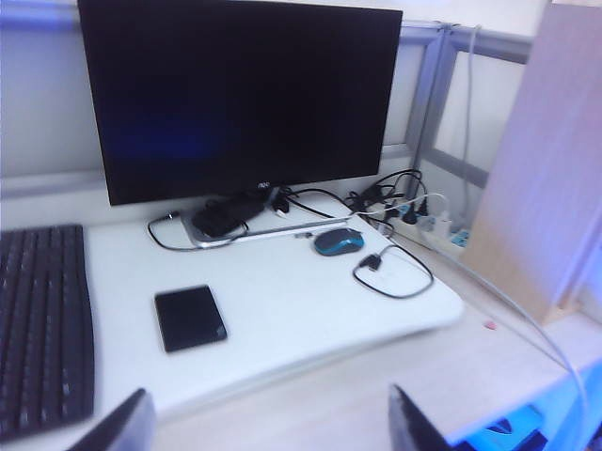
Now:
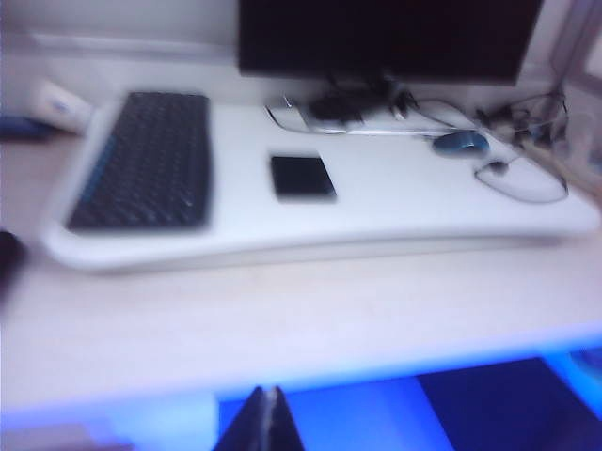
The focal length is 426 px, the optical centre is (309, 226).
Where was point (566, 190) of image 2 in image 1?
[432, 277]
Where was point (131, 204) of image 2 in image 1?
[1, 405]
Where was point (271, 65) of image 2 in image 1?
[145, 189]
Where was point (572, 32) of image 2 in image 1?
[418, 117]
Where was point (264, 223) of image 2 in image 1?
[154, 386]
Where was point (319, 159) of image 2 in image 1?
[206, 288]
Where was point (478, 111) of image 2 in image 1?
[351, 192]
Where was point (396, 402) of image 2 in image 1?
out of view
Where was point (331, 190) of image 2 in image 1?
[221, 327]
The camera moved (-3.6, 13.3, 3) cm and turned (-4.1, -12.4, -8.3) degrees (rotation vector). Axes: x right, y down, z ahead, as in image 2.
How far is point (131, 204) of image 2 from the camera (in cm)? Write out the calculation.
Same point in image 1: (1, 405)
Lens distortion: small
Without the rotation = (1, 405) rotated by (4.1, 12.4, 8.3) degrees = (112, 318)
Disparity in y = 318 - 204 = 114 px
Pixels from centre = 318 - 226 = 92 px
Depth = (focal length * move down - pixels from centre * move ahead) / disparity = (426 * 13.3 - 92 * 3) / 114 = (5665.8 - 276) / 114 = 5389.8 / 114 = 47.3 cm
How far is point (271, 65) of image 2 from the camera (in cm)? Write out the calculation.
Same point in image 1: (145, 189)
Lens distortion: small
Without the rotation = (145, 189) rotated by (4.1, 12.4, 8.3) degrees = (252, 145)
Disparity in y = 145 - 65 = 80 px
Pixels from centre = 145 - 226 = -81 px
Depth = (focal length * move down - pixels from centre * move ahead) / disparity = (426 * 13.3 - (-81) * 3) / 80 = (5665.8 - (-243)) / 80 = 5908.8 / 80 = 73.9 cm
